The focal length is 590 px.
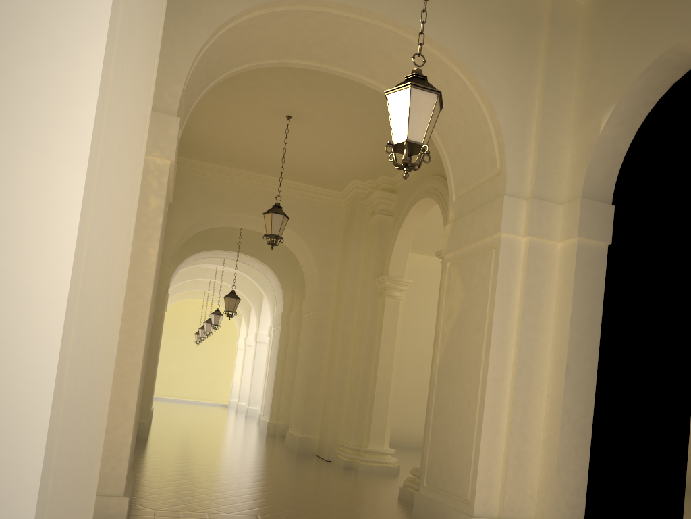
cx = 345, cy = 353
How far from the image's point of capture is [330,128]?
11351mm

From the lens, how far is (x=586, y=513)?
20.8 feet

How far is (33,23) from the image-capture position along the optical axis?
1174 millimetres

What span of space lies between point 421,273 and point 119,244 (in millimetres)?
19022

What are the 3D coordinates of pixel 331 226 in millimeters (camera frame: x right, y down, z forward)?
(-350, -3230, 14948)

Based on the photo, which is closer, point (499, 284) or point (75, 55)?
point (75, 55)

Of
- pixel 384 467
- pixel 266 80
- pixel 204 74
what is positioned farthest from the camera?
pixel 384 467

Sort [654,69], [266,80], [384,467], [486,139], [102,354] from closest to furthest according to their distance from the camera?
[102,354] < [654,69] < [486,139] < [266,80] < [384,467]

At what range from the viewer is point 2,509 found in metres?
1.13

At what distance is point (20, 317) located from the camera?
115cm

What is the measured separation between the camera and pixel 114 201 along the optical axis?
1715mm

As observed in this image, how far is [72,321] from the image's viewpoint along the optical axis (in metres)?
1.32

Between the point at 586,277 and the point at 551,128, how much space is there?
178cm

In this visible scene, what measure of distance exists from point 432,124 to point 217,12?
271cm

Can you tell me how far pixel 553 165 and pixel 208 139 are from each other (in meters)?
8.21

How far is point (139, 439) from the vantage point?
13.4m

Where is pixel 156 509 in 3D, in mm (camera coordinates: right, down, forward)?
(-2183, 1802, 6839)

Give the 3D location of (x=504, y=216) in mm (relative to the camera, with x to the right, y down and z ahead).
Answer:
(1779, -1535, 6615)

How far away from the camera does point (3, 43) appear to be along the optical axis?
116 cm

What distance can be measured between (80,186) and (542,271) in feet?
20.2

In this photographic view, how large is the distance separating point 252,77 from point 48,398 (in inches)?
388

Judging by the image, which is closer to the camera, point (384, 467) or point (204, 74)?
point (204, 74)

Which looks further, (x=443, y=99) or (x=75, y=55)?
(x=443, y=99)
